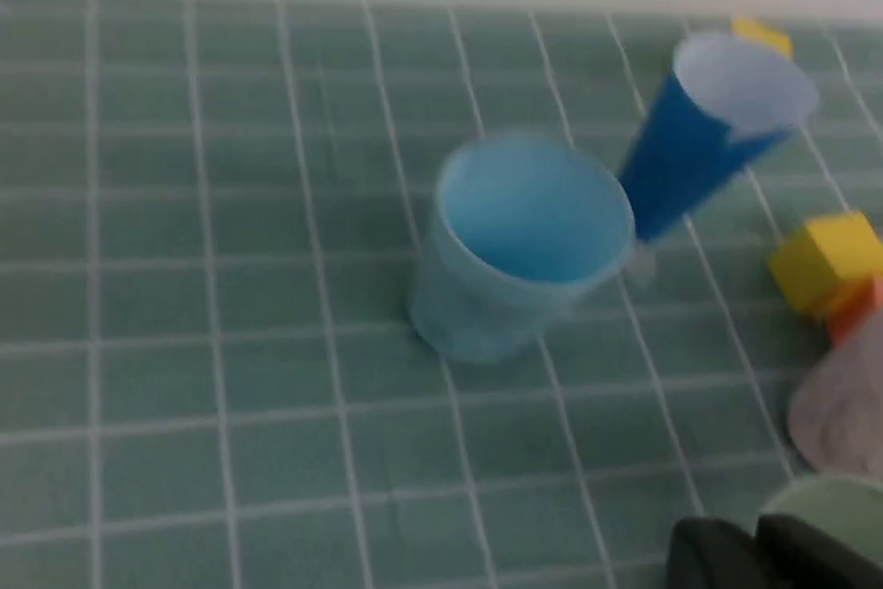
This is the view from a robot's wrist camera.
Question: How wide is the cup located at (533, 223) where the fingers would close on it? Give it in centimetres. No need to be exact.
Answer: 7 cm

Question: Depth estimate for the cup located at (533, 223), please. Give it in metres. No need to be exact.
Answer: 0.42 m

